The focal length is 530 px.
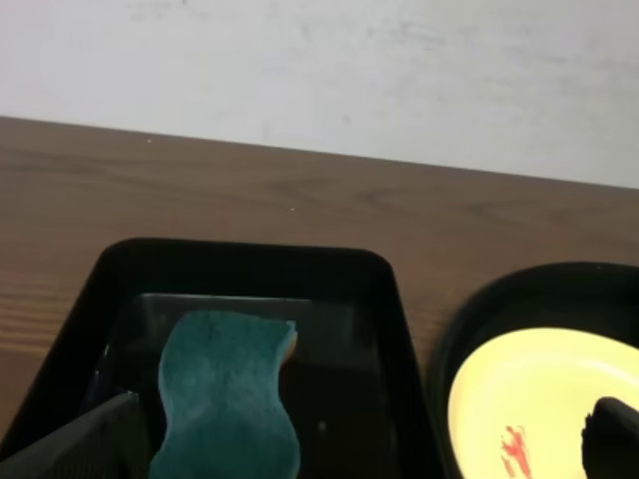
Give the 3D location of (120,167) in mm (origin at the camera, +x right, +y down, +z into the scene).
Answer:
(-190, -70, 525)

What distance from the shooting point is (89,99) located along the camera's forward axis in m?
0.571

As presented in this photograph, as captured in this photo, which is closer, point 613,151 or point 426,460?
point 426,460

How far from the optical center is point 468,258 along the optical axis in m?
0.447

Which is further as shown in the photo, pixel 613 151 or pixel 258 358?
pixel 613 151

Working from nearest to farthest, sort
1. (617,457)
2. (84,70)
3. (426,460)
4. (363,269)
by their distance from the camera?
1. (617,457)
2. (426,460)
3. (363,269)
4. (84,70)

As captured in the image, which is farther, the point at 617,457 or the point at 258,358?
the point at 258,358

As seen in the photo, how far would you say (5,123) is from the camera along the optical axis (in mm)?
583

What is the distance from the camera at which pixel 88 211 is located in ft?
1.484

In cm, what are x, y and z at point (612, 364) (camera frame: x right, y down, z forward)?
(19.3, 8.3, 32.8)

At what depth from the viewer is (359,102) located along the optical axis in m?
0.565

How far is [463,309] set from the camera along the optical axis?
36.2 cm

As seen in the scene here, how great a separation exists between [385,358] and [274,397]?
0.275ft

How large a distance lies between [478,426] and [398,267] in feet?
0.535

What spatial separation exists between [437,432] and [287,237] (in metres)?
0.242

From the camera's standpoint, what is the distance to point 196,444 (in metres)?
0.242

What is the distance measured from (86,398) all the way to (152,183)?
0.830ft

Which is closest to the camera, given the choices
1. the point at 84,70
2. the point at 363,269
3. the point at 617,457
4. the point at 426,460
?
the point at 617,457

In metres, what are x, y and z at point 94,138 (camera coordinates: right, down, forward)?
(-0.235, -0.107, 0.574)

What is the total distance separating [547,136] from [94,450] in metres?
0.601

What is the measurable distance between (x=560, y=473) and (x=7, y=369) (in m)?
0.309

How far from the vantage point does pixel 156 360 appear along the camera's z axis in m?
0.319

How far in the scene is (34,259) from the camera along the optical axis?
1.286 ft
